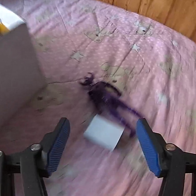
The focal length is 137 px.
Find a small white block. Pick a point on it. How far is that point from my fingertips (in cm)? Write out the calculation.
Where the fingertips would meet: pixel (103, 122), depth ≈ 12.9 cm
Small white block: pixel (102, 131), depth ≈ 17.6 cm
Ahead = object depth - fingertip depth = 17.6 - 12.9 = 4.7 cm
Right of the fingertips ≈ -0.1 cm
Down from the fingertips ≈ 2.6 cm
Straight-line distance = √(ahead² + right² + down²) = √(4.7² + (-0.1)² + 2.6²) = 5.4 cm
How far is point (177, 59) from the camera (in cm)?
30.2
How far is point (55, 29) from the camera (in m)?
0.318
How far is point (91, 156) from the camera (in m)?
0.172
